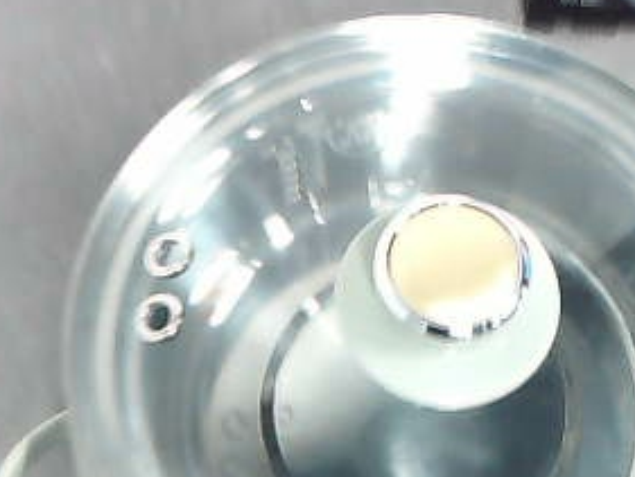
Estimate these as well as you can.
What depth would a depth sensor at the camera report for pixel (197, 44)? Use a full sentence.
The depth of pixel (197, 44) is 0.573 metres.
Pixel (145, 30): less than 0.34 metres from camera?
No
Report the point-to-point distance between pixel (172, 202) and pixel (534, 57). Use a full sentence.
As the crow flies, pixel (172, 202) to pixel (534, 57) is 0.142 metres.
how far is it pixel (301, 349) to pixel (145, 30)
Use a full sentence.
The vector from pixel (301, 349) to pixel (145, 30) has a length of 0.218 metres.
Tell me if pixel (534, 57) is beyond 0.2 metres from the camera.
Yes
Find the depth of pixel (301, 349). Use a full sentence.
The range from the camera to pixel (301, 349) is 0.452 metres.
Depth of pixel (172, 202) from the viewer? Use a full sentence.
In this image, the depth of pixel (172, 202) is roughly 0.377 metres.
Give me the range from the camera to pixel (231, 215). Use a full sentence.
The camera sees pixel (231, 215) at a depth of 0.401 metres.
